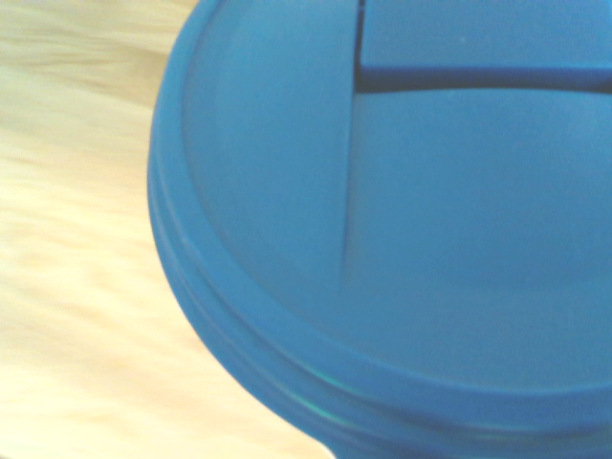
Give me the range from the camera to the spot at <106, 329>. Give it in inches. 14.8 in
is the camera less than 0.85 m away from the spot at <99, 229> Yes
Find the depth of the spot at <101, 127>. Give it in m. 0.437 m
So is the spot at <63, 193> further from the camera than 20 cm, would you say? Yes
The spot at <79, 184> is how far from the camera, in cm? 41.8 cm
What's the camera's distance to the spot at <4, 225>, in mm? 404 mm
